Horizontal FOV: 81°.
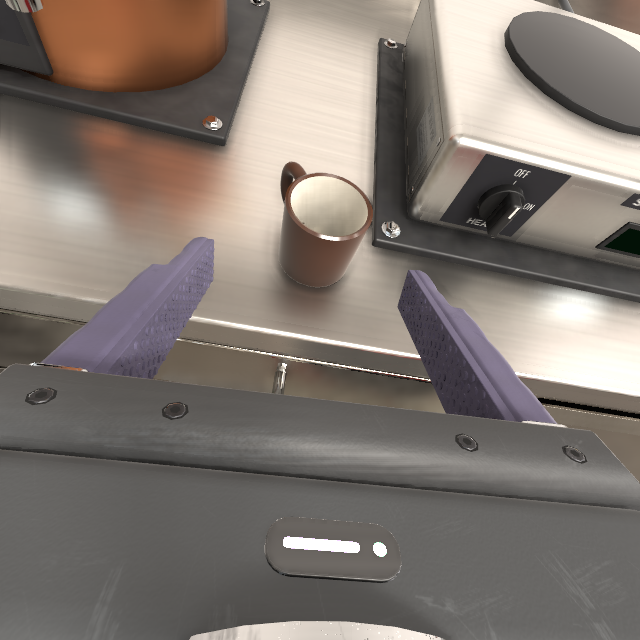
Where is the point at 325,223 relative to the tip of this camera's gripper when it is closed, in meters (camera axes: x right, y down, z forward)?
(0.010, -0.063, 0.131)

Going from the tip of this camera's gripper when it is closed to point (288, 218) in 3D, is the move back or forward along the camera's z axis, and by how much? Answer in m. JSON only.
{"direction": "forward", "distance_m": 0.066}

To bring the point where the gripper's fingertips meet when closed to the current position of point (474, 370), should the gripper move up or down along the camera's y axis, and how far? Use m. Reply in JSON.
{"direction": "down", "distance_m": 0.042}

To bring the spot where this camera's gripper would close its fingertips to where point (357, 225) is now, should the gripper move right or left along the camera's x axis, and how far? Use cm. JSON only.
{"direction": "right", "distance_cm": 3.7}

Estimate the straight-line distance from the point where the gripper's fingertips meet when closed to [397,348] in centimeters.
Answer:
14.0

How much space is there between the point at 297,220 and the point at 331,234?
0.085m

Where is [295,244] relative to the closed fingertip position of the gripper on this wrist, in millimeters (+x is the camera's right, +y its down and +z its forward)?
(-13, -33, 77)

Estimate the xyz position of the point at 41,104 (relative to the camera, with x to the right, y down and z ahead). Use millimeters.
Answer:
(-271, -210, 360)

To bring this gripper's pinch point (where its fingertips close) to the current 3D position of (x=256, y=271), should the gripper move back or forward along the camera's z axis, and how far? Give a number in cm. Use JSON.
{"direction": "forward", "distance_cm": 11.6}

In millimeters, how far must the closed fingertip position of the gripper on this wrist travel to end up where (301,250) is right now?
83

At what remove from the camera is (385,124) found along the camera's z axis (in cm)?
43.9

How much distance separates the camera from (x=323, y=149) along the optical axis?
41.4 centimetres

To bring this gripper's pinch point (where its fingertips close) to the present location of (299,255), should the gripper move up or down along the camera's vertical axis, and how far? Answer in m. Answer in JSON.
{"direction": "up", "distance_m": 0.025}

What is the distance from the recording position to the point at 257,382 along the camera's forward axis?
479 mm

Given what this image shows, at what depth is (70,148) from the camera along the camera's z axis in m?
0.343

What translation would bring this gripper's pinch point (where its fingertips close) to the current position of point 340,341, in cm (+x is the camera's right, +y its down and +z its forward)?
(2.2, 4.3, 10.2)

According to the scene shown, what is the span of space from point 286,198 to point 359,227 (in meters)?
0.066

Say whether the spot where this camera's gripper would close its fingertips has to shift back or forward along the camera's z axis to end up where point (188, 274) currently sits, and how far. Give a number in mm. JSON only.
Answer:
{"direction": "back", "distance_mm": 51}

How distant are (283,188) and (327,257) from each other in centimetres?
9.3

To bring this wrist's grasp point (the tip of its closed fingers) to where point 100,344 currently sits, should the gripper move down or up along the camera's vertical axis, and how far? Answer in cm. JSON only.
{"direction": "down", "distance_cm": 3.2}
